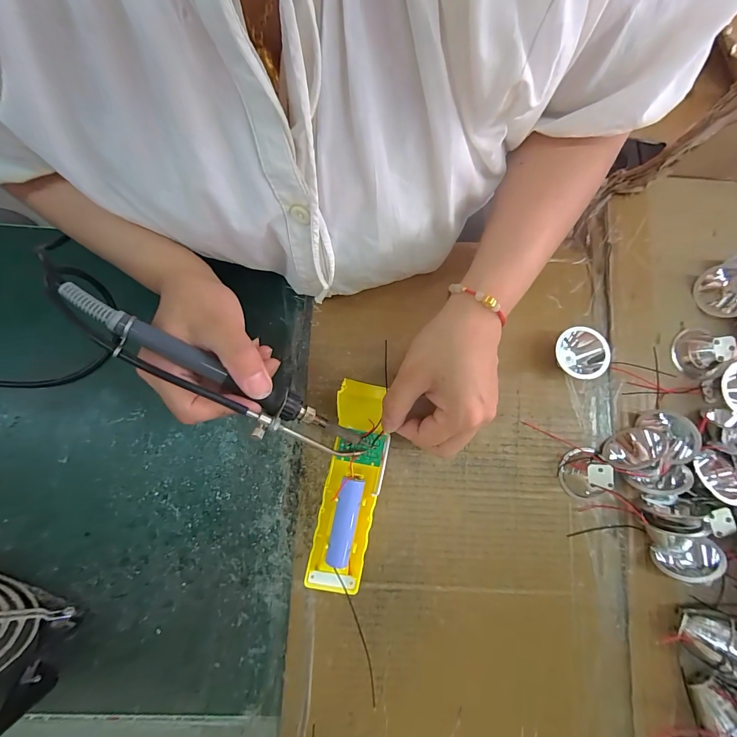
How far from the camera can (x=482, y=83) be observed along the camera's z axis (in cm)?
15.8

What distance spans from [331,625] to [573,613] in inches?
7.57

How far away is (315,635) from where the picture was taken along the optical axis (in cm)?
27.3

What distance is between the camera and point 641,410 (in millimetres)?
296

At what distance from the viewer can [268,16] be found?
0.158 meters

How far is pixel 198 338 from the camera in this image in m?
0.223

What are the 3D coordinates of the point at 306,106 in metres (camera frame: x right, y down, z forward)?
(-0.028, -0.122, 0.166)

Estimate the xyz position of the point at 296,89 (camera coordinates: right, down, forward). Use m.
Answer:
(-0.033, -0.127, 0.163)

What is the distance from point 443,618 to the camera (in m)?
0.279

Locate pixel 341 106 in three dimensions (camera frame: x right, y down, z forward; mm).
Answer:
(-13, -127, 173)

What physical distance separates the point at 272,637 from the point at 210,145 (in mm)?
337

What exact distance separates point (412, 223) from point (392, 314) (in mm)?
97

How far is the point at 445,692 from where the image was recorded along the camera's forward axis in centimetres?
26.8

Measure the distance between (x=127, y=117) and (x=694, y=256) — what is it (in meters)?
0.425

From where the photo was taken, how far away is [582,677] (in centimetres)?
27.1

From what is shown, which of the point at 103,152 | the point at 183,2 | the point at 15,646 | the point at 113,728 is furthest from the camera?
the point at 113,728

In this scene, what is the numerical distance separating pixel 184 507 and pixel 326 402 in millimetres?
143

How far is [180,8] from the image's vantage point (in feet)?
0.478

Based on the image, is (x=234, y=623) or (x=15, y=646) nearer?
(x=15, y=646)

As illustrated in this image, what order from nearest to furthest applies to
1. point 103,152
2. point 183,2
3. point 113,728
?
point 183,2, point 103,152, point 113,728

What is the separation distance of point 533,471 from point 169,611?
0.312 meters

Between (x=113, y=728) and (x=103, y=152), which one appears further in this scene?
(x=113, y=728)
